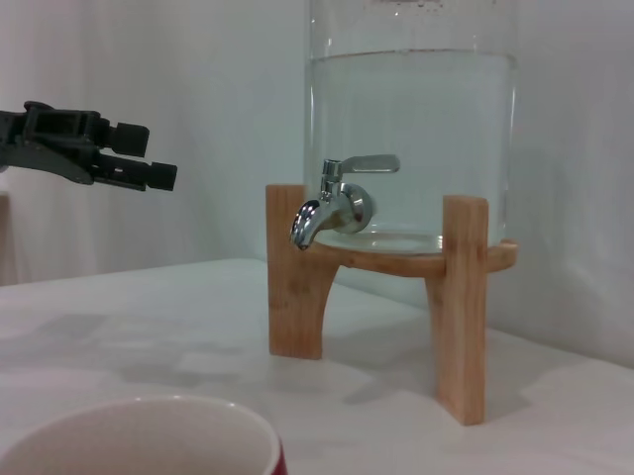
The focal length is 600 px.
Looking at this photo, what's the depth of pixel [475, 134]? It's 0.391 m away.
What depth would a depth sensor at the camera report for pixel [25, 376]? 0.463 m or so.
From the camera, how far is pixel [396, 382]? About 0.466 m from the camera.
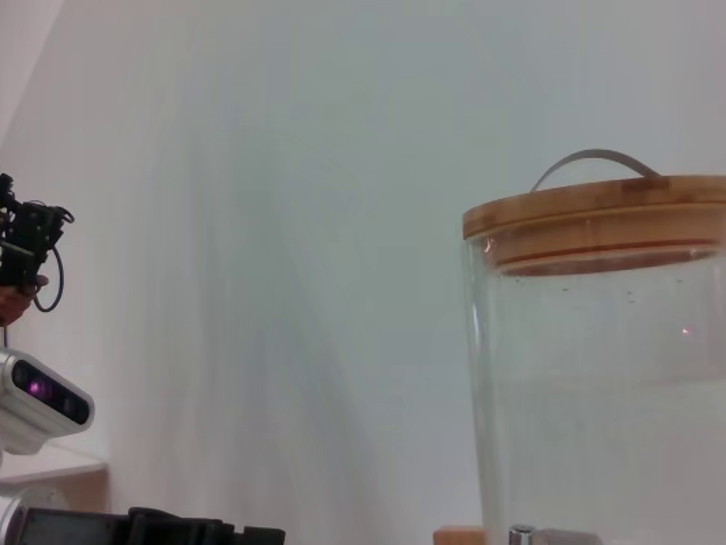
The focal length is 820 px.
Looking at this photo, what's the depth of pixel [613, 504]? It's 0.394 m away.
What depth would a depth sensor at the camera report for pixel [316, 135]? 1.094 m or so.
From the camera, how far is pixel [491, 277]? About 0.439 m from the camera.
